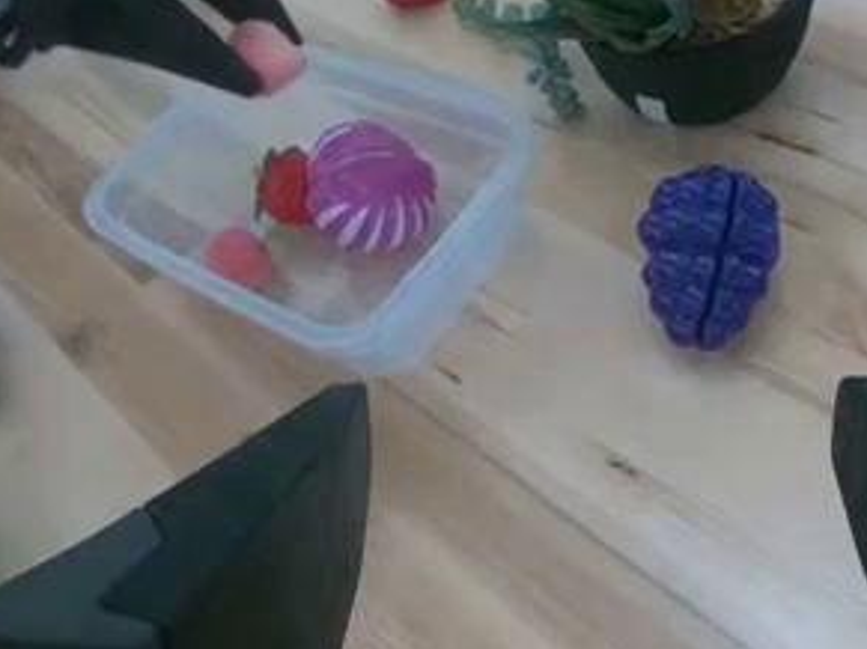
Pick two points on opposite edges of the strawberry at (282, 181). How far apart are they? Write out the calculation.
Physical size ≈ 3.3 cm
Edges: (281, 150), (284, 224)
Size in pixels = √((284 − 281)² + (224 − 150)²) = 74 px
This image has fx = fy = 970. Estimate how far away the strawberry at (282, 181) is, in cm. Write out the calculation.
Distance = focal length × physical size / size in pixels = 970 × 3.3 / 74 = 43.3 cm
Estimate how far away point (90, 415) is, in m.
0.396
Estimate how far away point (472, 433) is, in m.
0.345
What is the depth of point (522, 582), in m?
0.305
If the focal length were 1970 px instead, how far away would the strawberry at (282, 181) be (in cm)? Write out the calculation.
Distance = focal length × physical size / size in pixels = 1970 × 3.3 / 74 = 87.9 cm
